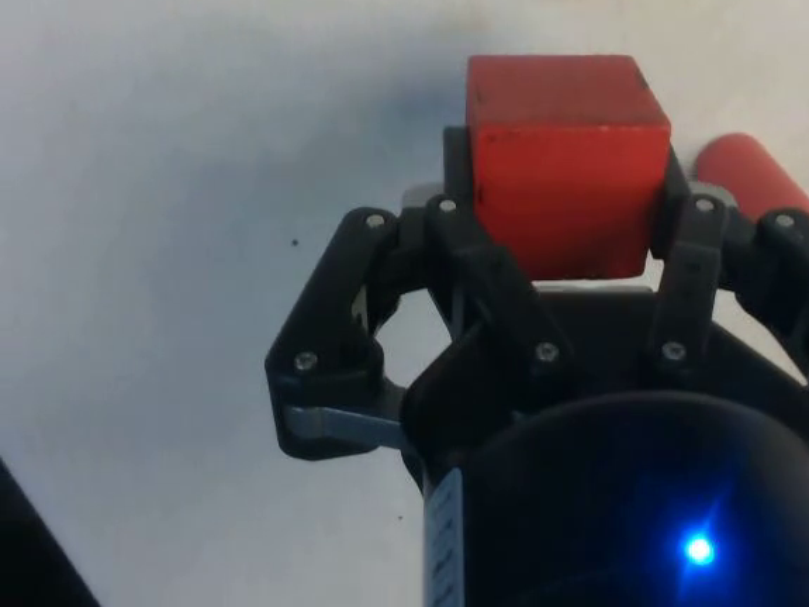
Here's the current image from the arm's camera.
Question: is the red cube located at (566, 164) thinner than 6cm across
True or false?
Answer: true

Question: closer one? the red cylinder located at (754, 176) / the red cube located at (566, 164)
Answer: red cube

Question: How far is the red cube located at (566, 164) away from the red cylinder located at (754, 176) in cm? A rough figure will do.
Answer: 16

